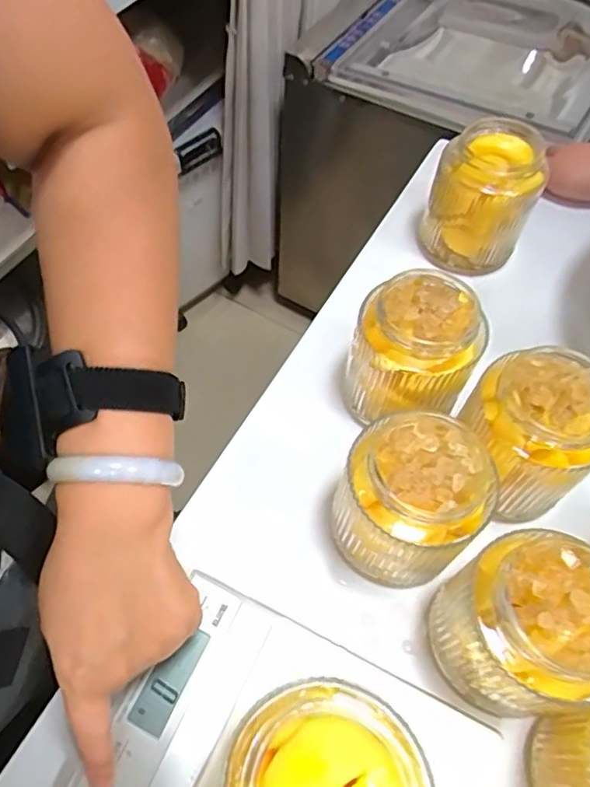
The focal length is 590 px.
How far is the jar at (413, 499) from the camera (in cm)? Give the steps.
Opposite edges: (412, 411), (411, 588)
Real span ≈ 11.2 cm
Apparent span = sqrt((412 - 411)^2 + (588 - 411)^2) = 177 px
Depth = focal length * real span / apparent span = 590 * 11.2 / 177 = 37.3 cm
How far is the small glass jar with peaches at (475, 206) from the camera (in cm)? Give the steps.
Opposite edges: (508, 119), (460, 274)
Real span ≈ 14.3 cm
Apparent span = sqrt((508 - 460)^2 + (274 - 119)^2) = 162 px
Depth = focal length * real span / apparent span = 590 * 14.3 / 162 = 52.1 cm
